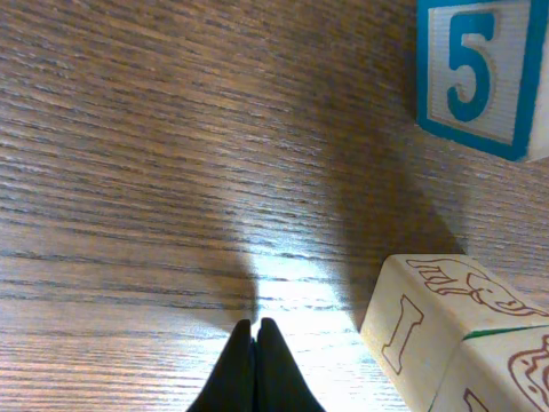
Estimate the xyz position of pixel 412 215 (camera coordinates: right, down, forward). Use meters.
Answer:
(0.037, 0.003, 0.101)

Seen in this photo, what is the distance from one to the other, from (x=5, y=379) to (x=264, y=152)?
83 millimetres

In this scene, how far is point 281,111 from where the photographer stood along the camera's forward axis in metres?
0.08

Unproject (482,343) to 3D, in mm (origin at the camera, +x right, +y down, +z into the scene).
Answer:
(42, 28, 76)

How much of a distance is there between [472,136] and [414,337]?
0.05m

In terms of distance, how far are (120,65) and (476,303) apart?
0.09 metres

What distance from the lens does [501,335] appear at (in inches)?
3.10

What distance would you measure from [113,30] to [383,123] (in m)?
0.06

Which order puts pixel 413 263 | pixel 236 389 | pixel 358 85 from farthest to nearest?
pixel 413 263 > pixel 358 85 > pixel 236 389

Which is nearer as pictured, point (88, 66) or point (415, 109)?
point (88, 66)

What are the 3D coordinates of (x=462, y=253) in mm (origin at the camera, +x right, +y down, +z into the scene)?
(56, 14, 113)

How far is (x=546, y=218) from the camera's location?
0.12 meters

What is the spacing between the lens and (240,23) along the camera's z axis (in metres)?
0.07

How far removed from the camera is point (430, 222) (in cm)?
10.4

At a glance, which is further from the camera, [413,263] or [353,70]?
[413,263]

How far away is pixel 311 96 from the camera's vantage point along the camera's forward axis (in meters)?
0.08

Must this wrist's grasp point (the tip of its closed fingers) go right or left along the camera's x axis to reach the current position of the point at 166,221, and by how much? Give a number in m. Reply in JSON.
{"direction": "left", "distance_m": 0.019}

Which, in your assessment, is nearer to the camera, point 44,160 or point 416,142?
point 44,160

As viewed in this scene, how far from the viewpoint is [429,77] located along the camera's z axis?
0.08m

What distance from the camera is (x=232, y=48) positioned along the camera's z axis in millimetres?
71

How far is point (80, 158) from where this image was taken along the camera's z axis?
7.2 cm

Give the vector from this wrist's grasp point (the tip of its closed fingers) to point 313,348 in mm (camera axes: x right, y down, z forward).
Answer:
(17, 9, 17)

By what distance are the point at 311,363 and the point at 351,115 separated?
0.247ft

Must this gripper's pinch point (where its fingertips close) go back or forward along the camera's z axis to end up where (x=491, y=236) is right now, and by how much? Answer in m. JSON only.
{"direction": "forward", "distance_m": 0.018}

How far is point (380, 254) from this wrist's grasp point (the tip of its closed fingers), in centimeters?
4.1

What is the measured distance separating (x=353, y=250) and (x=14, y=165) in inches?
3.15

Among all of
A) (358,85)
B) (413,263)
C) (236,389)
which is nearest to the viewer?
(236,389)
